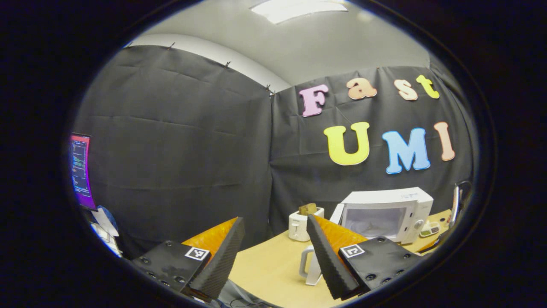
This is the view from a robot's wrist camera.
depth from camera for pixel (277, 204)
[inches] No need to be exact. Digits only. 44
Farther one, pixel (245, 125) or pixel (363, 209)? pixel (245, 125)
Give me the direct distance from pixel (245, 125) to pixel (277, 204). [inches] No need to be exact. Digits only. 31
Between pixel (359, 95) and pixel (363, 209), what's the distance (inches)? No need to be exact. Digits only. 38
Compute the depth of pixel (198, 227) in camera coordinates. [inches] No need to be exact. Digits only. 25
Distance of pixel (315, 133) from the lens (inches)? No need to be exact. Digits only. 41
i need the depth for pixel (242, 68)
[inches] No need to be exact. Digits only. 73
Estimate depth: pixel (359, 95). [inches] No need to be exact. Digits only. 33
